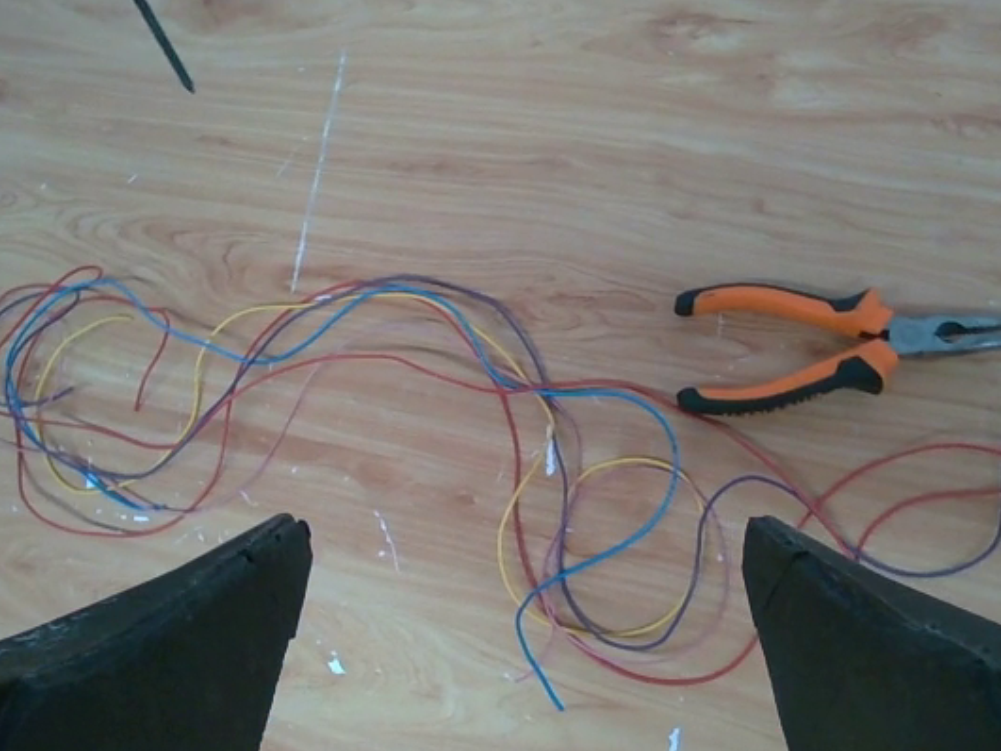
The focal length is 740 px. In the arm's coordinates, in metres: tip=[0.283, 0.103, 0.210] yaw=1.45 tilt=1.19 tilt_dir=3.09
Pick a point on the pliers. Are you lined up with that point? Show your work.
Pliers: pixel (892, 336)
Where the gripper would land if lowered straight down: (589, 611)
Error right in the picture ≈ 0.140 m
Error up in the picture ≈ 0.115 m
Picture right, in the arm's axes = (cos(yaw), sin(yaw)) = (cos(1.45), sin(1.45)) = (0.121, 0.993)
Picture up, in the arm's axes = (-sin(yaw), cos(yaw)) = (-0.993, 0.121)
Move = error right · picture right + error up · picture up = 0.140 · (0.121, 0.993) + 0.115 · (-0.993, 0.121) = (-0.097, 0.153) m
Goal = tip + move = (0.283, 0.103) + (-0.097, 0.153) = (0.186, 0.256) m
Length of the move = √((-0.097)² + 0.153²) = 0.181 m
Lined up (within 0.02 m)? 0.181 ≥ 0.02, so no
